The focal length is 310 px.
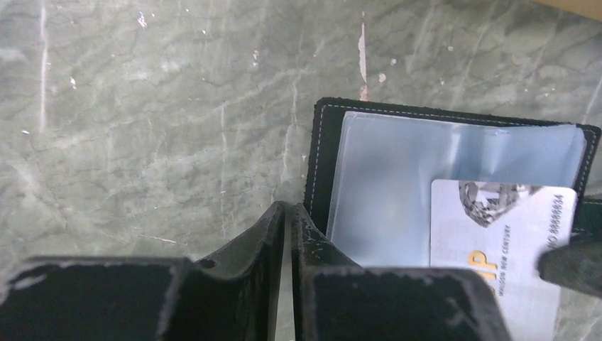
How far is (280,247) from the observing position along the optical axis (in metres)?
0.136

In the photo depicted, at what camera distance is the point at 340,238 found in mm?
157

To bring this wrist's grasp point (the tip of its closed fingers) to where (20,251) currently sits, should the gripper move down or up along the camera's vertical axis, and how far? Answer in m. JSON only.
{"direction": "down", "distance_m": 0.019}

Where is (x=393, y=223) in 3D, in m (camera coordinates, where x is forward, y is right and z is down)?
(0.159, 0.049, 0.026)

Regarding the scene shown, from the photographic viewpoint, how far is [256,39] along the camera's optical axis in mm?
131

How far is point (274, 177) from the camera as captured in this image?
148 mm

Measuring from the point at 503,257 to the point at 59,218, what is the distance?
20.5 cm

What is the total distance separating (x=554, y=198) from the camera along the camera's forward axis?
0.123 meters

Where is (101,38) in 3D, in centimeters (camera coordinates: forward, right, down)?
(12.3, -8.1, -5.4)

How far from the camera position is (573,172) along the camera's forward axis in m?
0.162

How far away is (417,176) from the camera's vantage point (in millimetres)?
155

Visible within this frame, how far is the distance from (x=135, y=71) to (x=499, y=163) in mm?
177

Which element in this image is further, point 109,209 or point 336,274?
point 109,209

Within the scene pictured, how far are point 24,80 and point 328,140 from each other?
12.9cm

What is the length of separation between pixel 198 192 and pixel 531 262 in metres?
0.155

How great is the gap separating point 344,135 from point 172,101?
0.079 metres

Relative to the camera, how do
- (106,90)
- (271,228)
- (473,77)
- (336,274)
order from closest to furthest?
1. (336,274)
2. (271,228)
3. (106,90)
4. (473,77)

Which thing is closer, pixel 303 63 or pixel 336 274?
pixel 336 274

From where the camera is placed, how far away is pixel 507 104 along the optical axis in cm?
15.6

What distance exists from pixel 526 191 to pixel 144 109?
0.543ft

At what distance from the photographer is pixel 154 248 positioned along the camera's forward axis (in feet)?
0.488

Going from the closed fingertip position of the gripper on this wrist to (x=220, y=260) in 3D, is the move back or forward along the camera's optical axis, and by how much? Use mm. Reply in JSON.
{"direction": "back", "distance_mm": 71}

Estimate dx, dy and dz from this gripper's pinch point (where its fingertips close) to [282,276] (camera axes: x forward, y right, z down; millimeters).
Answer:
(13, -3, 38)

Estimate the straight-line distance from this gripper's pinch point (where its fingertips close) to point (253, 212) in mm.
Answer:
17

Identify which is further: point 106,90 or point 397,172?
point 397,172

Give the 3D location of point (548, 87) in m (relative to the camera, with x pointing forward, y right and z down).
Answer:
(0.157, 0.129, -0.044)

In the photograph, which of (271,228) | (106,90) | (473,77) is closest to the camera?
(271,228)
